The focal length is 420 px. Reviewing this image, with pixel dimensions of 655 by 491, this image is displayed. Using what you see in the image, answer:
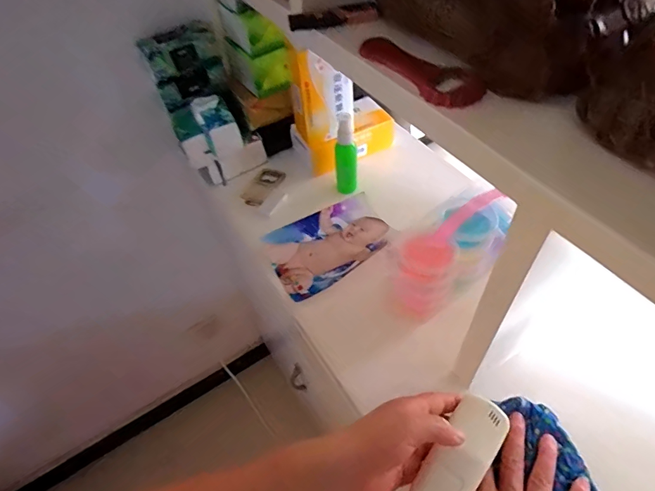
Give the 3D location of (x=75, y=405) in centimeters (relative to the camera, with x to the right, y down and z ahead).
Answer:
(-66.5, 42.3, 111.4)

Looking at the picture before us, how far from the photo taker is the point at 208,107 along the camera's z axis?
0.623 metres

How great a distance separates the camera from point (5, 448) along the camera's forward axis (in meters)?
1.079

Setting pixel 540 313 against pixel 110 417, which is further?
pixel 110 417

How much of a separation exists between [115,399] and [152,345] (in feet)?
0.637

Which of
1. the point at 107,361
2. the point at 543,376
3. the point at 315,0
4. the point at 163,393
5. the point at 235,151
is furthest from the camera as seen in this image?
the point at 163,393

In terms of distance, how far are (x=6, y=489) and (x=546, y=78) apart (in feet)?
4.893

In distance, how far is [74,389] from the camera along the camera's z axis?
3.591ft

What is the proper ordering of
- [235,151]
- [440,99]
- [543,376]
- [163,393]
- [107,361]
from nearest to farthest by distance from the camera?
[440,99], [543,376], [235,151], [107,361], [163,393]

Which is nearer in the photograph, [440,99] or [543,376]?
[440,99]

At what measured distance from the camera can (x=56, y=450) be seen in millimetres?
1131

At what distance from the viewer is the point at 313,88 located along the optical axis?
59.4 centimetres

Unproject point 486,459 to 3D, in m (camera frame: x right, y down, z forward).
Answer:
(0.136, 0.184, 0.362)

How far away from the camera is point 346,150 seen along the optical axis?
61.6 centimetres

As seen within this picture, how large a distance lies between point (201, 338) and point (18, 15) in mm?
913

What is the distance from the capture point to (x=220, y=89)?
2.164 ft

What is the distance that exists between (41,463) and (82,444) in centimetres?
10.0

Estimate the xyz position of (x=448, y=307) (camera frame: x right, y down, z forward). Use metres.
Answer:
(0.149, 0.076, 0.519)

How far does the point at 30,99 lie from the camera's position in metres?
0.642

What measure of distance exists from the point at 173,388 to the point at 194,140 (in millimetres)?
883

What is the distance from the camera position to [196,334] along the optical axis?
1.180m

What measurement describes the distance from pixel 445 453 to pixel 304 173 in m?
0.472

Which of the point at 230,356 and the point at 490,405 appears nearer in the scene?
the point at 490,405
